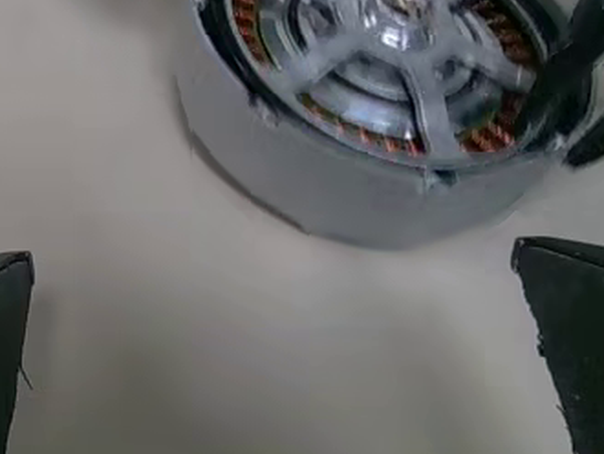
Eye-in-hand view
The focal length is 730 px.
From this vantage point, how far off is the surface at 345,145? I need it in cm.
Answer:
13.3
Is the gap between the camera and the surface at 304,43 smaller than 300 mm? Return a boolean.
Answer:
True
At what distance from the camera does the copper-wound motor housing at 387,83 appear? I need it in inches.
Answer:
5.7
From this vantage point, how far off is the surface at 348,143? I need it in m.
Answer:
0.133
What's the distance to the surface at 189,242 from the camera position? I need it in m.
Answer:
0.139
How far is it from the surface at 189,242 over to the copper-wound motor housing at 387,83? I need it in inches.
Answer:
2.0
